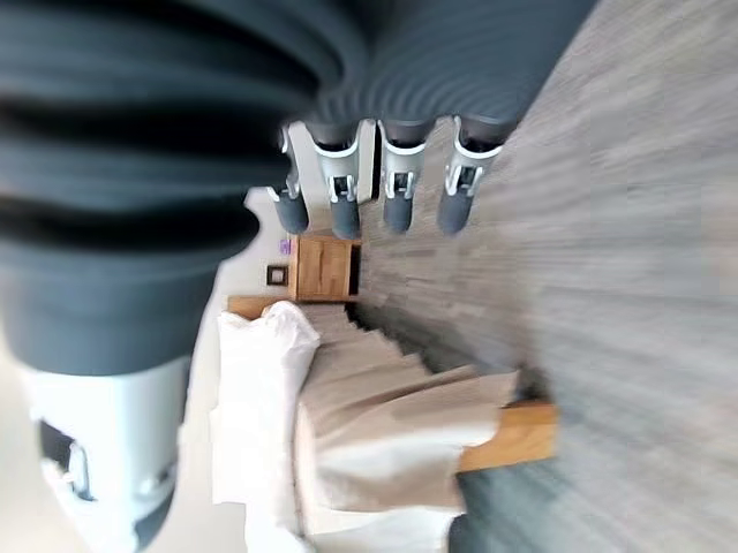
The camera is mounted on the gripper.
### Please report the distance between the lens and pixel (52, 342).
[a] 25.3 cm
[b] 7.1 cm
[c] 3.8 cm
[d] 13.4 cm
b

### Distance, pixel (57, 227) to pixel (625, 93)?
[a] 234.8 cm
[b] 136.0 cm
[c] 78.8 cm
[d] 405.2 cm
c

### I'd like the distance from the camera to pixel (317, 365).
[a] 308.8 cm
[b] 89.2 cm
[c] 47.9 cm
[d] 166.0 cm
b

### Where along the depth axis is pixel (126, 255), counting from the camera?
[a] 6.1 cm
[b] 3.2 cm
a

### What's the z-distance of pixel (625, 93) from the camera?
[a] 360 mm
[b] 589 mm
b

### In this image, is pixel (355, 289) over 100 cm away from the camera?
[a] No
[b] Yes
b

